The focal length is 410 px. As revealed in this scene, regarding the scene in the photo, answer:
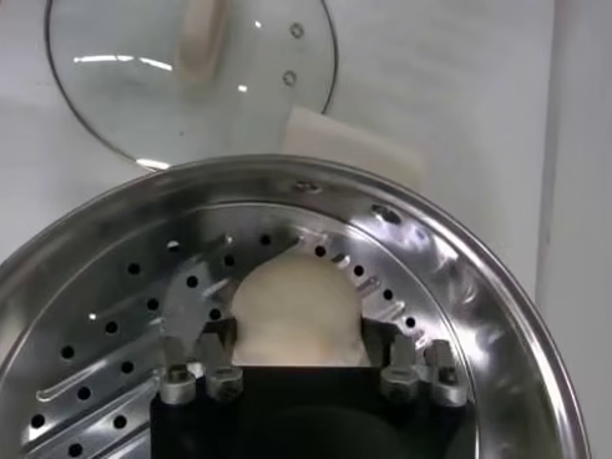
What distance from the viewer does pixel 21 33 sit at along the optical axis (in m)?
0.362

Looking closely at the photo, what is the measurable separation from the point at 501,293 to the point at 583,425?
0.230 feet

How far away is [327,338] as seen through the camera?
0.211 m

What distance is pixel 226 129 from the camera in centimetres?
39.0

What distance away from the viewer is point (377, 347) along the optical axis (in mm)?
196

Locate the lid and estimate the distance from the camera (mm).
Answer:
[127, 87], 374 mm

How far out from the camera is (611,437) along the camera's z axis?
43.8 cm

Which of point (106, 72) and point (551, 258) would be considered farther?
point (551, 258)

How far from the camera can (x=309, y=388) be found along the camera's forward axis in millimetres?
151

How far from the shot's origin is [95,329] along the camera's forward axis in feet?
0.777

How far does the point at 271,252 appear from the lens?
25.8 centimetres

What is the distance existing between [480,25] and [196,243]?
17.45 inches

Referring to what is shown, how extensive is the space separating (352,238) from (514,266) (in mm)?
279

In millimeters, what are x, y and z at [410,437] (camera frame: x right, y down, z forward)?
(34, 67, 133)

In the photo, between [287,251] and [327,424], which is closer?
[327,424]

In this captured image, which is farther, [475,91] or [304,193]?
[475,91]

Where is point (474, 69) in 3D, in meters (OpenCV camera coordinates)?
(0.193, -0.184, 0.482)
